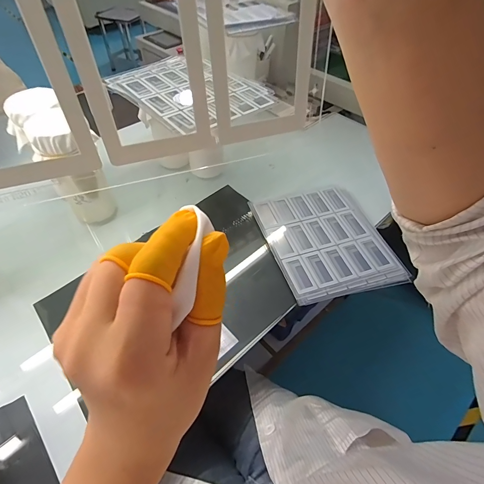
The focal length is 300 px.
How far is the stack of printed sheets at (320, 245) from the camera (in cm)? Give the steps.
Edge pixels: (249, 204), (411, 280)
Real size ≈ 37.8 cm
Size in the image = √((411 - 249)² + (280 - 204)²) = 179 px
Distance = focal length × real size / size in the image = 300 × 37.8 / 179 = 63.4 cm
